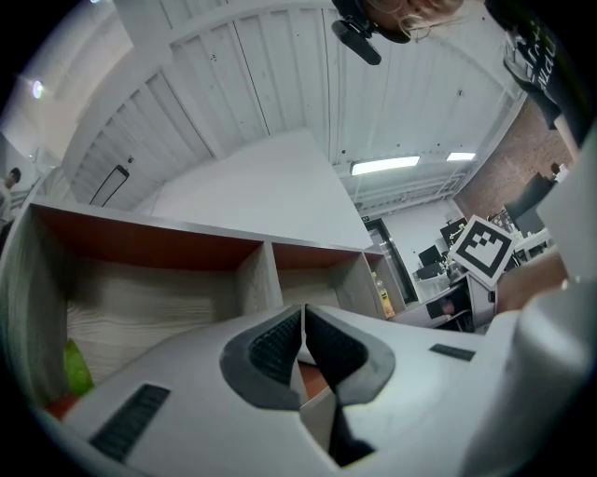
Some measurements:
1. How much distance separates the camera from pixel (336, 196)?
The distance between the lens and pixel (336, 196) is 35.4 inches.
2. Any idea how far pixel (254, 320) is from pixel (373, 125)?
Pixel (373, 125) lies at a distance from pixel (254, 320) of about 91.7 inches.
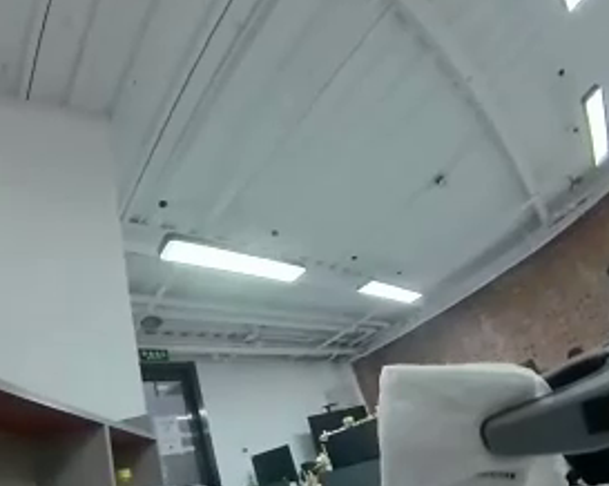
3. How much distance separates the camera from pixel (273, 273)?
The distance between the lens and pixel (273, 273) is 98.9 inches.
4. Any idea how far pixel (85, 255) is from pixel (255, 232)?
Pixel (255, 232) lies at a distance from pixel (85, 255) of about 74.9 inches.
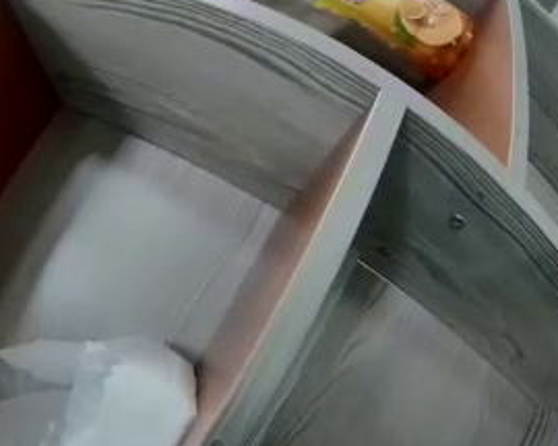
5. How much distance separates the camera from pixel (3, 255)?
The distance between the lens and pixel (3, 255) is 6.9 inches.
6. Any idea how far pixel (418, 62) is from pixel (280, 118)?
Pixel (280, 118) lies at a distance from pixel (418, 62) of about 8.6 inches.
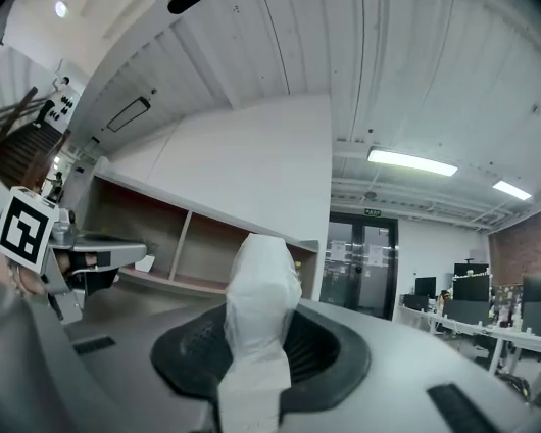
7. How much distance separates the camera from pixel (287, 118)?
The distance between the lens and pixel (287, 118) is 50.9 inches.
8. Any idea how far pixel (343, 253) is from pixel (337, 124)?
Pixel (337, 124) lies at a distance from pixel (343, 253) of about 102.9 inches.
